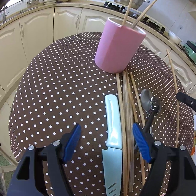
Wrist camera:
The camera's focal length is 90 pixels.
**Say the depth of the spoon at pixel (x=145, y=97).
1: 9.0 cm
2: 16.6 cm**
2

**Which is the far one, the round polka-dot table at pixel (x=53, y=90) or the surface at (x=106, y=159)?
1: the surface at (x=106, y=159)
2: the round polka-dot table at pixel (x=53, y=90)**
2

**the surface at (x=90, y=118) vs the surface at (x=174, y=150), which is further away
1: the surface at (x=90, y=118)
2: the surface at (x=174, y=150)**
1

